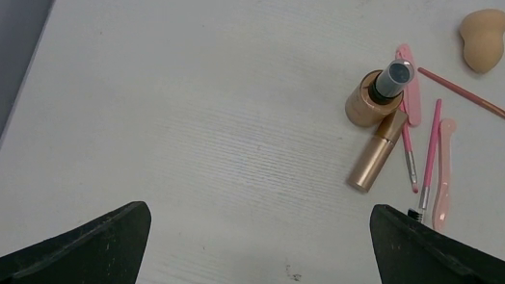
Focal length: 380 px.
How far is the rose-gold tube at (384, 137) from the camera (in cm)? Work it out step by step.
Real size ≈ 7.9 cm
Opposite edges: (356, 187), (400, 110)
Size in pixels = sqrt((400 - 356)^2 + (187 - 110)^2) = 89 px
Depth = focal length * real size / size in pixels = 380 * 7.9 / 89 = 33.7 cm
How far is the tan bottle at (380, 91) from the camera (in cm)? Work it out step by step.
Real size ≈ 3.5 cm
Opposite edges: (363, 78), (398, 106)
Size in pixels = sqrt((398 - 363)^2 + (106 - 78)^2) = 45 px
Depth = focal length * real size / size in pixels = 380 * 3.5 / 45 = 29.6 cm
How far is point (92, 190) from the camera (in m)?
0.329
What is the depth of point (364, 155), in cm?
33.0
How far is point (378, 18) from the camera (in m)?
0.360
